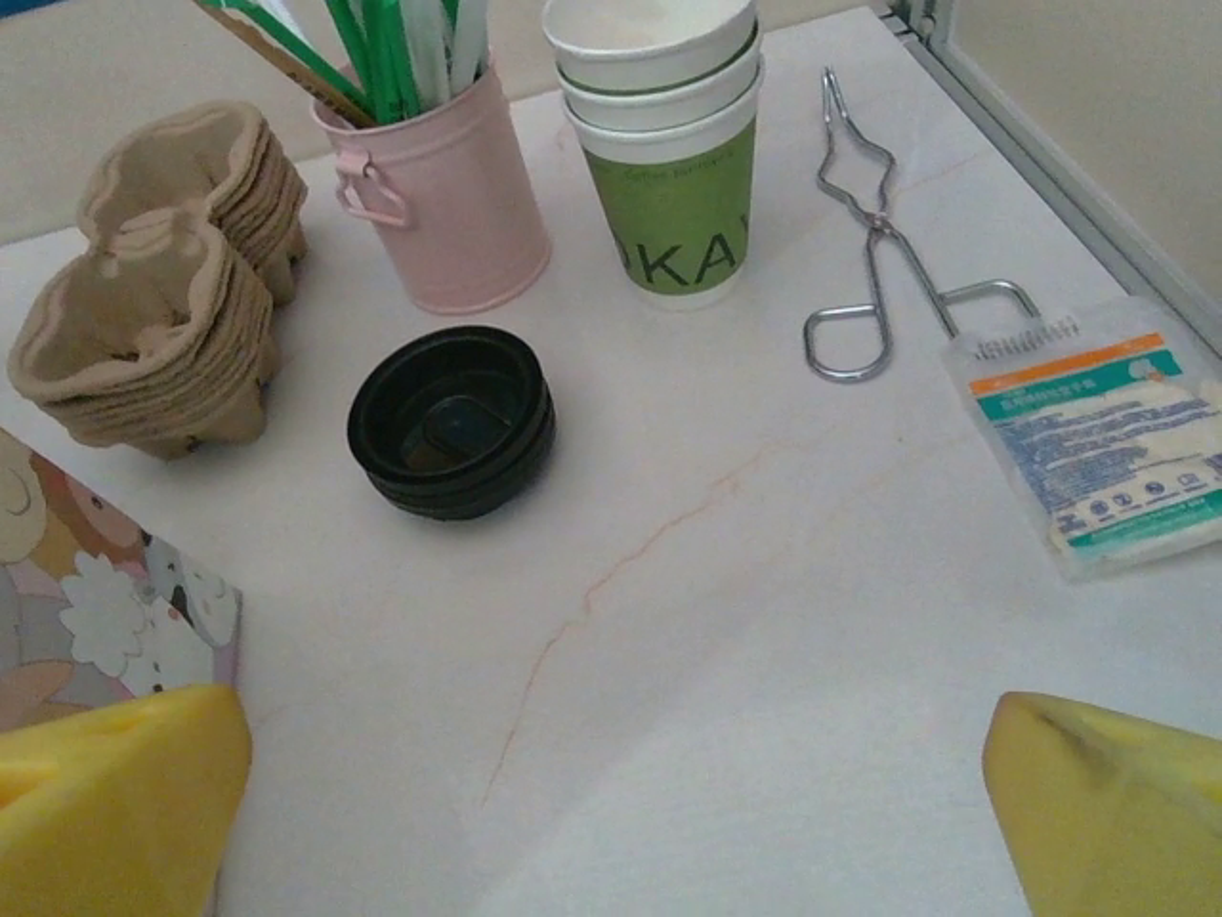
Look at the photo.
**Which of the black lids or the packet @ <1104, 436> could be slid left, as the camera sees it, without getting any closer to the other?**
the black lids

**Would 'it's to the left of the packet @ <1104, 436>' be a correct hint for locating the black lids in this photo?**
yes

